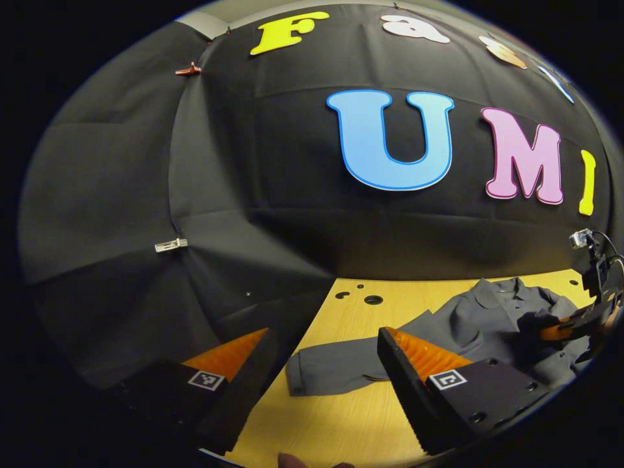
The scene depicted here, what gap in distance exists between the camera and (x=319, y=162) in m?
0.500

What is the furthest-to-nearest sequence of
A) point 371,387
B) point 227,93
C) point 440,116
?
1. point 227,93
2. point 440,116
3. point 371,387

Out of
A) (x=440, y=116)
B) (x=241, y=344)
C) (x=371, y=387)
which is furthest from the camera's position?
(x=440, y=116)

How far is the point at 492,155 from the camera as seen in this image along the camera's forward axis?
0.356 metres

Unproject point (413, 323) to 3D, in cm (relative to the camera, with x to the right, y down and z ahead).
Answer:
(22.0, 22.5, 38.1)

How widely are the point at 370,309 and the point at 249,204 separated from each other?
48.4 cm

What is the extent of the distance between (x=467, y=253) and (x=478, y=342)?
326 mm

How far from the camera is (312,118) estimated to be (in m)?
0.456

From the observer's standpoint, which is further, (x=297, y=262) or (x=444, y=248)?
(x=297, y=262)

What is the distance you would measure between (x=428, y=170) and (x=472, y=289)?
428 millimetres

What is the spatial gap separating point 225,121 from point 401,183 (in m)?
0.549

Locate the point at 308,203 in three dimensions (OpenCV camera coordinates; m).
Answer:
(-0.010, -0.093, 0.557)

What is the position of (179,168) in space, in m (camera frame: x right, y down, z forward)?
(-0.416, -0.230, 0.522)

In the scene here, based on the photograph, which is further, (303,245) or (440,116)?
(303,245)

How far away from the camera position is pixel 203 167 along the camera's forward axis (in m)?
0.552

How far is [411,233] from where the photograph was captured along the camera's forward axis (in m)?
0.523

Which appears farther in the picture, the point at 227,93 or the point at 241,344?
the point at 227,93

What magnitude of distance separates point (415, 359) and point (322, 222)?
50.5 cm

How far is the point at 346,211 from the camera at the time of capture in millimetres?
543

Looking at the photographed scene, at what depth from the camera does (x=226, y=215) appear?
0.595 meters

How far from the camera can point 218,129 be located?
52.3cm

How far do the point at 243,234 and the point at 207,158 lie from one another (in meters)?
0.298

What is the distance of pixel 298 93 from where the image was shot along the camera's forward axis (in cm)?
43.6
